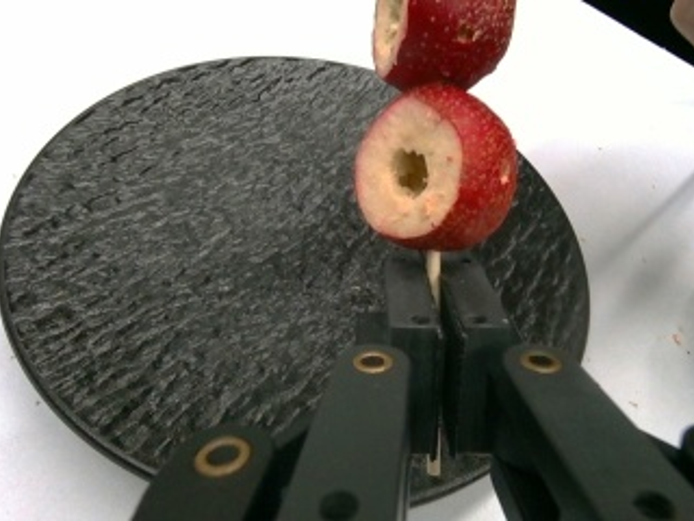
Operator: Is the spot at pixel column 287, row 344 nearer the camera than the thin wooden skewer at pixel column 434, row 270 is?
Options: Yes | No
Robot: No
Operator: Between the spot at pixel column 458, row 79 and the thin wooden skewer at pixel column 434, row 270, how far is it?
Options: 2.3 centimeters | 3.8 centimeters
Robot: 3.8 centimeters
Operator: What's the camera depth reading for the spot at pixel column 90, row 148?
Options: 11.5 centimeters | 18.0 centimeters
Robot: 18.0 centimeters
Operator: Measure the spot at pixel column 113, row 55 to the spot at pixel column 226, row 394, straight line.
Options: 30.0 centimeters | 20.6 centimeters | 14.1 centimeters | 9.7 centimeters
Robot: 20.6 centimeters
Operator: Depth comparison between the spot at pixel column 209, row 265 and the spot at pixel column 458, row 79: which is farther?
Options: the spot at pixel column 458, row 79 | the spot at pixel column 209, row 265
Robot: the spot at pixel column 209, row 265
